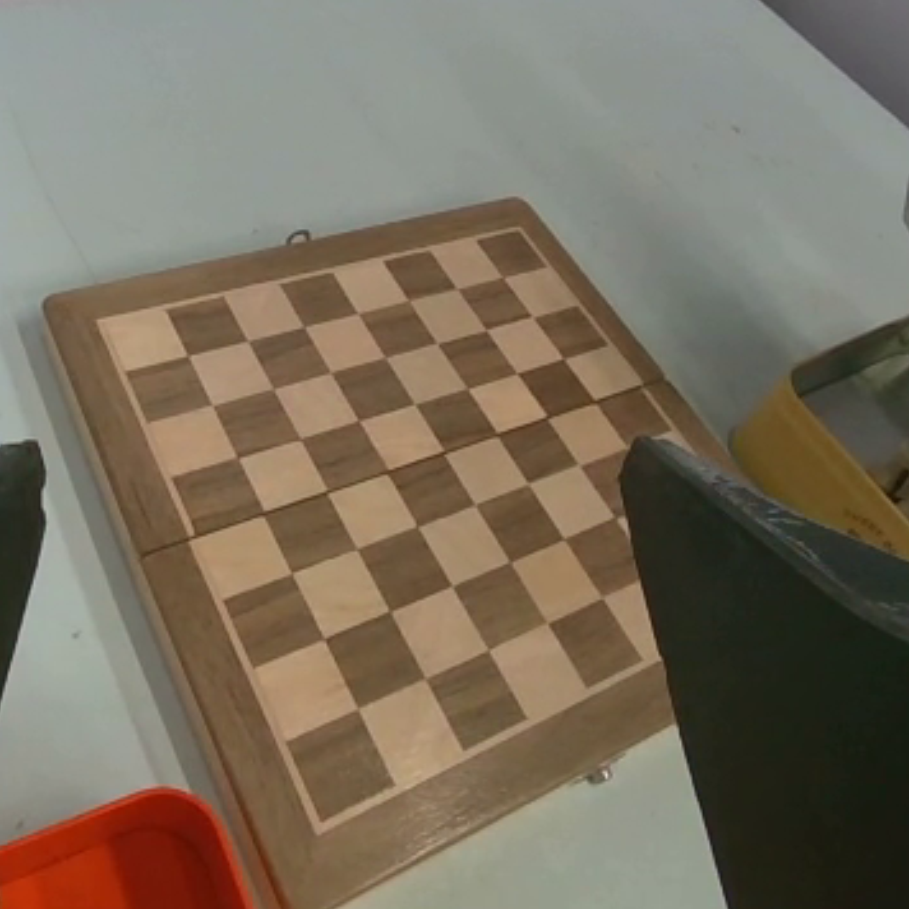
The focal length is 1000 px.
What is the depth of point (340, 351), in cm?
48.9
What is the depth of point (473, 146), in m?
0.65
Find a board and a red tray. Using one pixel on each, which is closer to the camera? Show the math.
Board: pixel (361, 435), depth ≈ 45.8 cm
Red tray: pixel (144, 861), depth ≈ 34.6 cm
Compare the depths: 34.6 < 45.8
Answer: red tray
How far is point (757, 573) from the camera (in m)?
0.10
